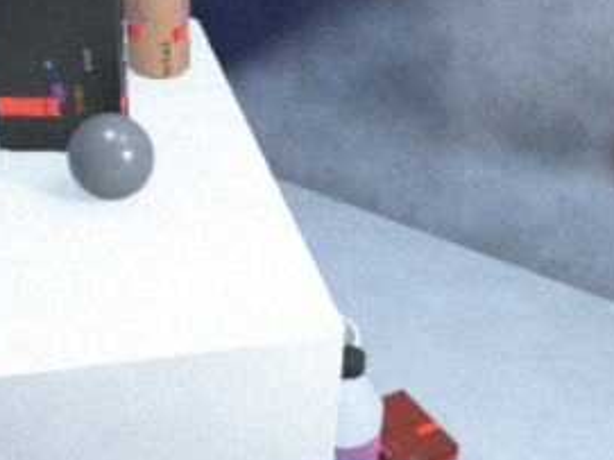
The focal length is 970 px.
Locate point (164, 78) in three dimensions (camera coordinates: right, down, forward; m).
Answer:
(-0.120, -0.128, 0.832)

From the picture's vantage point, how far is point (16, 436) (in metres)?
0.512

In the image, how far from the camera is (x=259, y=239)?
61.7 cm

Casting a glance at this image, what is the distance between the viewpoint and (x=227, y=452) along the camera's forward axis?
0.556 meters

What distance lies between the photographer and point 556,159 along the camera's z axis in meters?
1.151

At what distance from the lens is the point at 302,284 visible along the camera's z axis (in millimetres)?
575

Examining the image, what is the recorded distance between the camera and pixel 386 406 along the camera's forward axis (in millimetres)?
950

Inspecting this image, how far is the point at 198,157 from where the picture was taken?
0.711 meters

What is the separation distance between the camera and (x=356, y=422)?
0.788 meters
